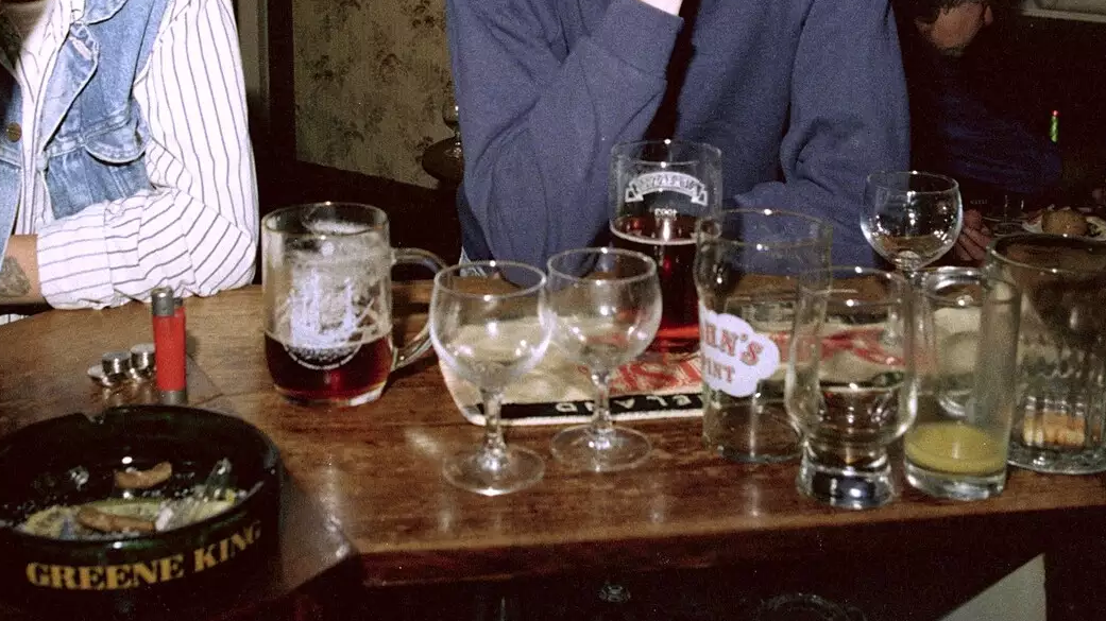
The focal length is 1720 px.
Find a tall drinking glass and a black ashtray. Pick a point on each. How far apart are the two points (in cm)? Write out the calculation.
Tall drinking glass: at (753, 324), depth ~ 100.9 cm
Black ashtray: at (132, 559), depth ~ 83.2 cm
Difference in the image plane ~ 34.5 cm
Depth difference = 100.9 - 83.2 = 17.7 cm
Distance = sqrt(difference in the image plane**2 + depth difference**2) = sqrt(34.5**2 + 17.7**2) = 38.8 cm
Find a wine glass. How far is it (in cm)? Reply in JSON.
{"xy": [490, 359], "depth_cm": 98.7}
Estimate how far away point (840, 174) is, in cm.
140.3
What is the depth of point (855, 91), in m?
1.430
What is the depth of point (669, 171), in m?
1.175
